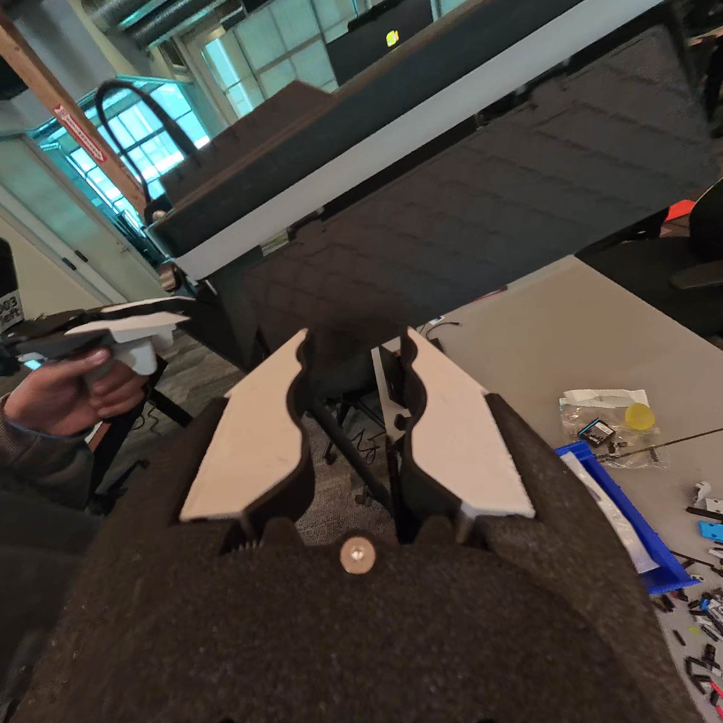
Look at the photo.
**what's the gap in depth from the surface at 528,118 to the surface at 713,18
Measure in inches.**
Roughly 72.5 in.

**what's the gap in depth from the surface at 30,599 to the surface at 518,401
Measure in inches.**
Roughly 21.0 in.

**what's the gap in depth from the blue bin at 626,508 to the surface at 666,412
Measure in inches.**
Roughly 4.6 in.

